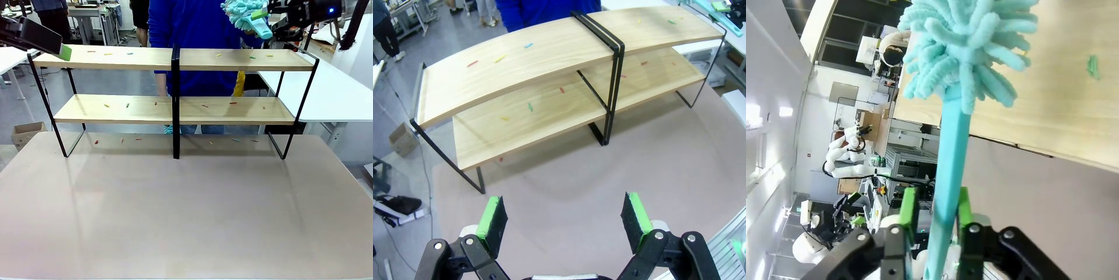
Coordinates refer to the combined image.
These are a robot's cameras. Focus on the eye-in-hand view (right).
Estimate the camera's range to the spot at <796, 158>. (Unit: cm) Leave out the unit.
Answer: 561.8
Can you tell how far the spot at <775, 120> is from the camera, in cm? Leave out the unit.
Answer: 333.0
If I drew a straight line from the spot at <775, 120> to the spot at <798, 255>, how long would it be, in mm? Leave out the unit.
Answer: 3971
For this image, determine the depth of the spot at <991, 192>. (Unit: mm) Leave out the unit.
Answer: 718
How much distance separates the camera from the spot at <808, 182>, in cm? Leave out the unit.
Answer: 583.8
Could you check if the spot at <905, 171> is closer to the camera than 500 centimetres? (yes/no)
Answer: yes
